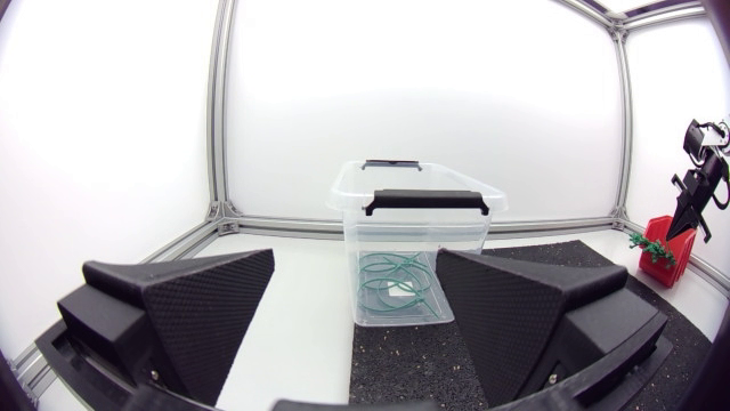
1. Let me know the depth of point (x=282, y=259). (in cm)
Roughly 49.1 cm
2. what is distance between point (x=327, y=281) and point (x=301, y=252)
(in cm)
Roughly 12.6 cm
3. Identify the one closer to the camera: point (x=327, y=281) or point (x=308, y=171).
Point (x=327, y=281)
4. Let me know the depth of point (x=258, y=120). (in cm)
Roughly 60.5 cm
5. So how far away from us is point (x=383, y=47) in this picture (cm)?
Roughly 55.8 cm
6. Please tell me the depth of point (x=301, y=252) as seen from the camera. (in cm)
Roughly 52.8 cm
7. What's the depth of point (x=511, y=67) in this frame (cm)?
Roughly 54.6 cm
